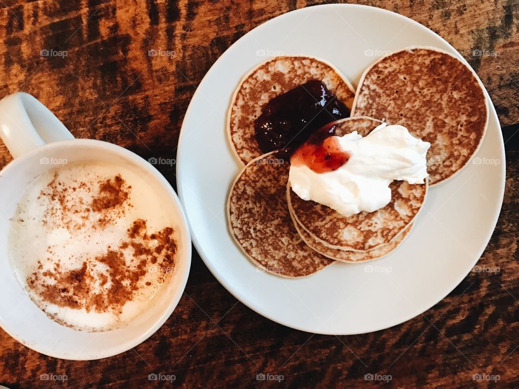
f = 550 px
Query: how far away is the stack of pancake at (374, 101) from the camera in this shot
Measure in centimetres.
Result: About 37.1 cm from the camera.
Query: If you measured straight from the stack of pancake at (374, 101) to the whipped cream at (364, 170) with a ruler, what would you get? Measure in centimetres.
Result: Around 5.4 cm, point to point.
Query: Compute the norm of the vector from the white plate at (339, 282) to point (312, 116). Measure in centimetres.
Result: Roughly 11.5 cm.
Query: Checking: how far is the pancake at (360, 222) from my camera right now? Measure in centimetres.
Result: I'd say 37.6 cm.
Query: What depth would a depth sensor at the camera report for the white plate? Measure in centimetres.
Result: Estimated at 37.9 cm.
Query: Quick one: depth of the milk foam at (85, 239)? Measure in centimetres.
Result: 31.5 cm or so.
